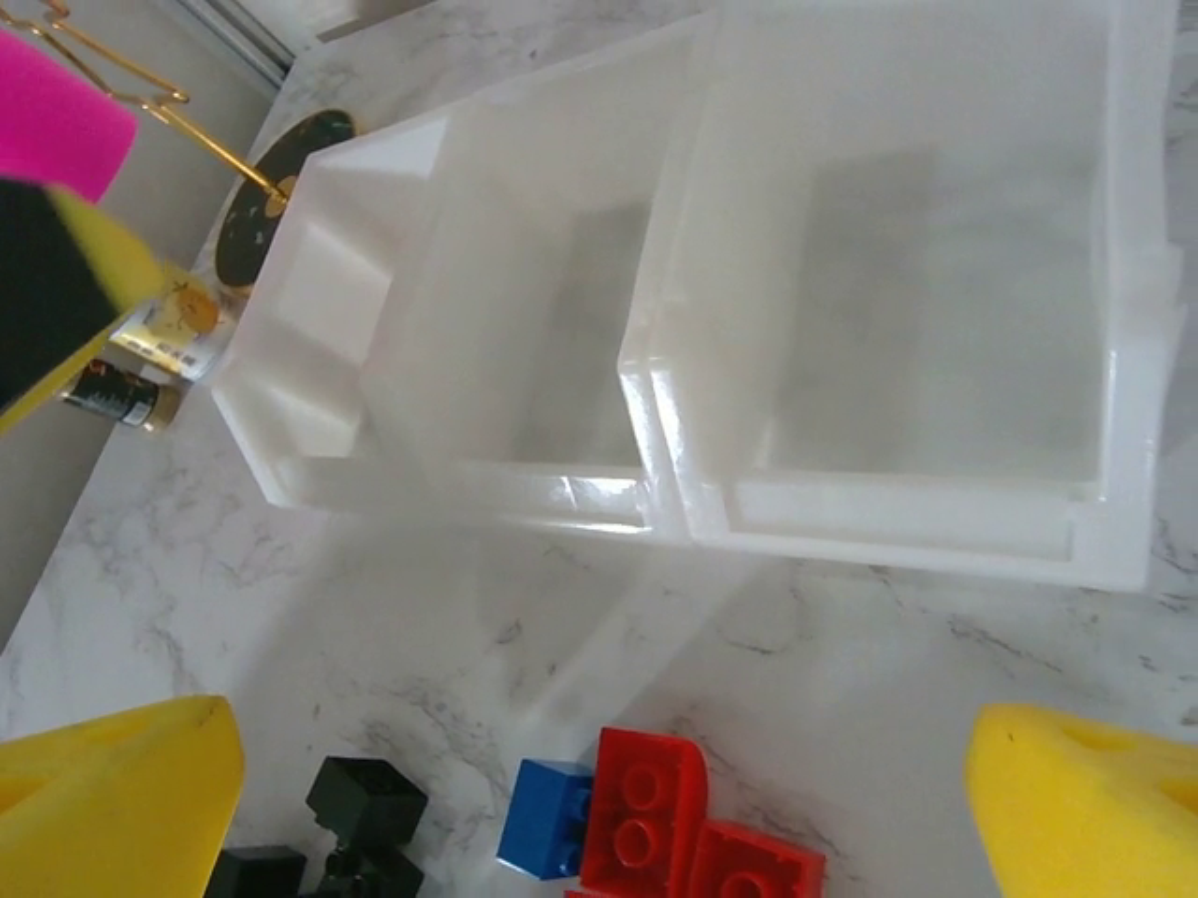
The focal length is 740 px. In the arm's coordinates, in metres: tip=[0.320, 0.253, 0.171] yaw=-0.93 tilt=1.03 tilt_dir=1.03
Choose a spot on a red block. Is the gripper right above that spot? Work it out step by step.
Red block: at (650, 777)
Spot straight below the gripper: (890, 798)
Offset right in the picture ≈ -0.067 m
Offset up in the picture ≈ 0.007 m
Picture right, in the arm's axes = (cos(yaw), sin(yaw)) = (cos(-0.93), sin(-0.93)) = (0.598, -0.802)
Picture up, in the arm's axes = (-sin(yaw), cos(yaw)) = (0.802, 0.598)
Move = offset right * picture right + offset up * picture up = -0.067 * (0.598, -0.802) + 0.007 * (0.802, 0.598) = (-0.034, 0.058) m
Goal = tip + move = (0.320, 0.253) + (-0.034, 0.058) = (0.286, 0.311) m
Distance to move = sqrt((-0.034)^2 + 0.058^2) = 0.067 m
Lined up (within 0.02 m)? 0.067 >= 0.02, so no
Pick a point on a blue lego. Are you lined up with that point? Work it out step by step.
Blue lego: at (543, 837)
Spot straight below the gripper: (890, 798)
Offset right in the picture ≈ -0.099 m
Offset up in the picture ≈ -0.010 m
Picture right, in the arm's axes = (cos(yaw), sin(yaw)) = (cos(-0.93), sin(-0.93)) = (0.598, -0.802)
Picture up, in the arm's axes = (-sin(yaw), cos(yaw)) = (0.802, 0.598)
Move = offset right * picture right + offset up * picture up = -0.099 * (0.598, -0.802) + (-0.010) * (0.802, 0.598) = (-0.067, 0.073) m
Goal = tip + move = (0.320, 0.253) + (-0.067, 0.073) = (0.253, 0.326) m
Distance to move = sqrt((-0.067)^2 + 0.073^2) = 0.099 m
Lined up (within 0.02 m)? 0.099 >= 0.02, so no
